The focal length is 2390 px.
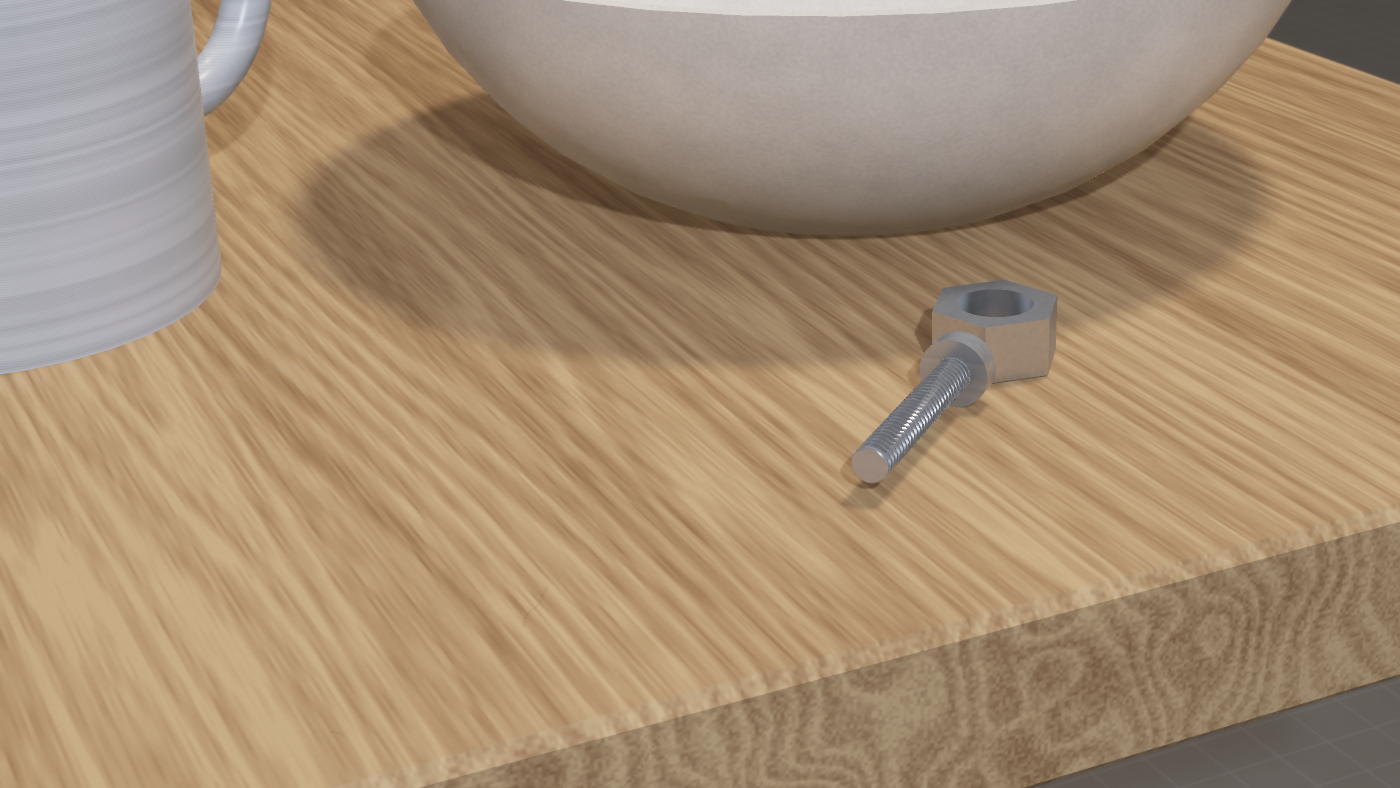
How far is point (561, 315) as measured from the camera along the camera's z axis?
424 millimetres

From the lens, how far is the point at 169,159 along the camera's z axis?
0.419m

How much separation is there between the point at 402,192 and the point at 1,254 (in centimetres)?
10.8

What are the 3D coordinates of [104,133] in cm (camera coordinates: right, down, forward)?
(-10.1, -4.4, 40.3)

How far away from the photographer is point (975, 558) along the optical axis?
13.12 inches

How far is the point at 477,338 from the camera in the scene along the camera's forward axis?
1.361 feet

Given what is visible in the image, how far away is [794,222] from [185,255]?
0.364 feet

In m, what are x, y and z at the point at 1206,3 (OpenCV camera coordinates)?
(0.087, -0.067, 0.409)

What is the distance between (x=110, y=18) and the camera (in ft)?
1.310

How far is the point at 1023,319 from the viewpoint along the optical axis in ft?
1.271

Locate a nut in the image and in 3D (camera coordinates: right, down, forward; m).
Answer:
(1003, 324), at (0.049, -0.011, 0.386)

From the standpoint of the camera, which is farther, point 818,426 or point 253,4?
point 253,4

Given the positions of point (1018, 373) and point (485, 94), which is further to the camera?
point (485, 94)

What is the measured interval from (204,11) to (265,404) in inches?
10.71

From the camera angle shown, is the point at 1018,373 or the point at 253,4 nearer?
the point at 1018,373

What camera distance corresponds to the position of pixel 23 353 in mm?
406

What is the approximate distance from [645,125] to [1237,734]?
1236mm

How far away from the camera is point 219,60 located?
0.474m
